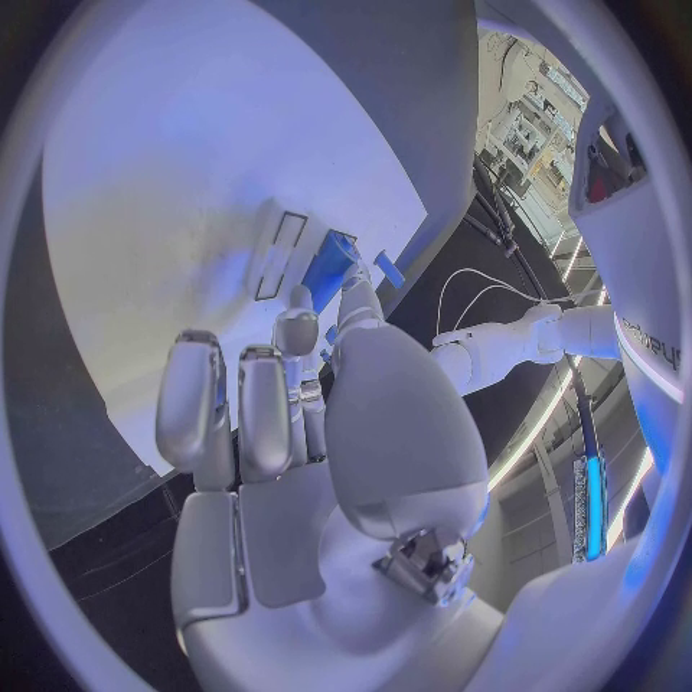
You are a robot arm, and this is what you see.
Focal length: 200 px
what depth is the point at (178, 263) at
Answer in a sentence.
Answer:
The z-distance from the camera to the point at (178, 263) is 7.6 centimetres.
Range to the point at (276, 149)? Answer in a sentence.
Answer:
The depth of the point at (276, 149) is 7.4 centimetres.
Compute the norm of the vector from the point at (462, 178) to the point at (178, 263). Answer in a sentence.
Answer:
The distance separating the point at (462, 178) and the point at (178, 263) is roughly 44.9 centimetres.
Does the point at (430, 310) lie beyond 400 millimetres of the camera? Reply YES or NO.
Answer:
YES
